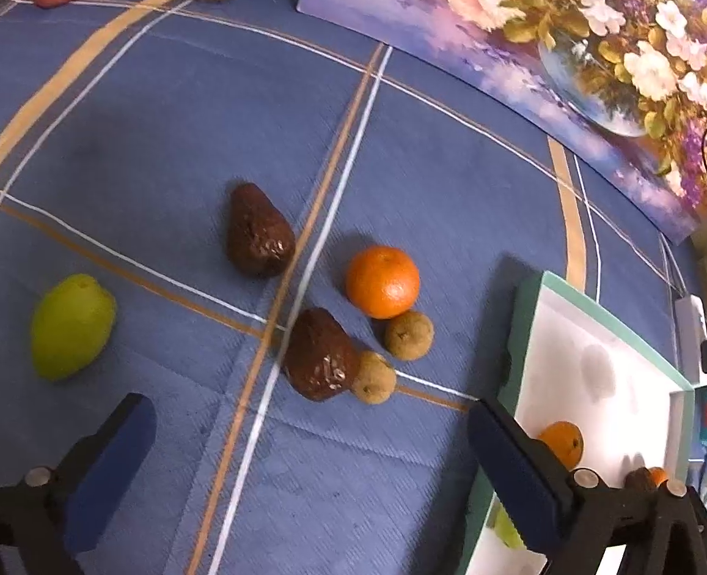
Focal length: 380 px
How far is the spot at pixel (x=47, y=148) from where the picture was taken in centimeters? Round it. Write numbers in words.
Seventeen centimetres

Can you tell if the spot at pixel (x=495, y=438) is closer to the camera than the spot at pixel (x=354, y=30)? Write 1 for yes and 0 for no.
1

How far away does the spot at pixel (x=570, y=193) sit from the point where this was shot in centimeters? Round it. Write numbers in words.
Thirty-two centimetres

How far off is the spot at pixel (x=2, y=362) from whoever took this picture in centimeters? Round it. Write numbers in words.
Thirteen centimetres

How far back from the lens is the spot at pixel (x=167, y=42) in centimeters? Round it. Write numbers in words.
Twenty-three centimetres

